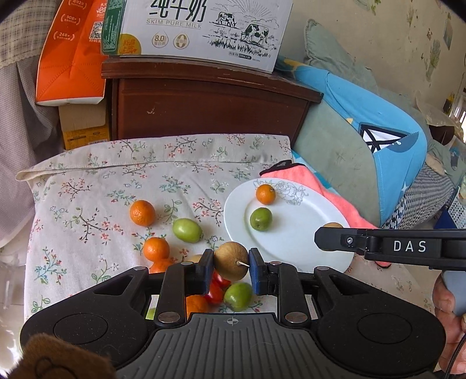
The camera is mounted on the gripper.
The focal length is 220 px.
> Adding atmospheric haze in post, where far objects fade toward gray, which of the brown fruit near 230,253 or the green fruit near 185,229 would fade more toward gray?
The green fruit.
> For a time-of-flight sensor at the lens, would the brown fruit near 230,253 or the green fruit near 185,229 return its echo earlier? Answer the brown fruit near 230,253 or the green fruit near 185,229.
The brown fruit.
